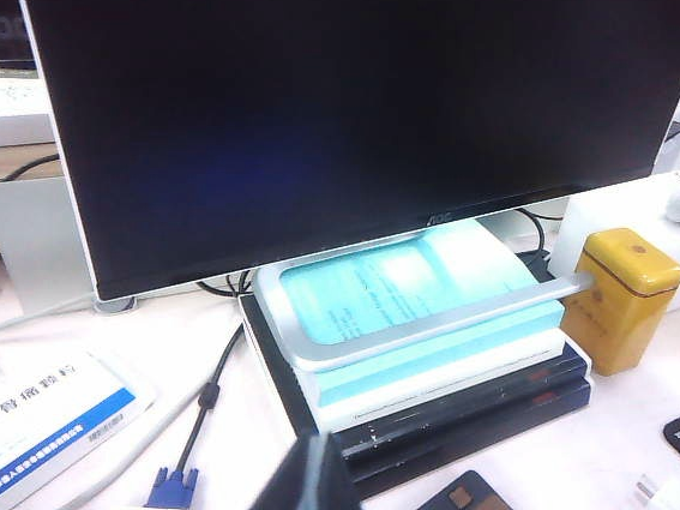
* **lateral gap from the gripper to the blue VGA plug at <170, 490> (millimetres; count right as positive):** -149
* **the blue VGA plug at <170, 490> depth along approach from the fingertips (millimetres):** 208
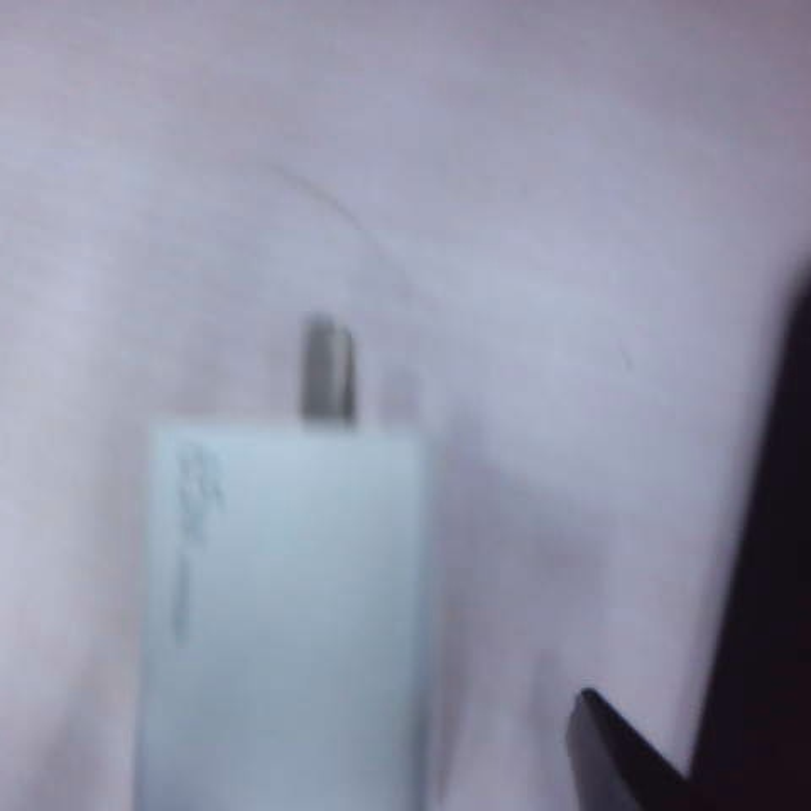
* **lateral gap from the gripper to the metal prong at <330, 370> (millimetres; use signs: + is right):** +4
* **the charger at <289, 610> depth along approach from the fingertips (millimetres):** 13
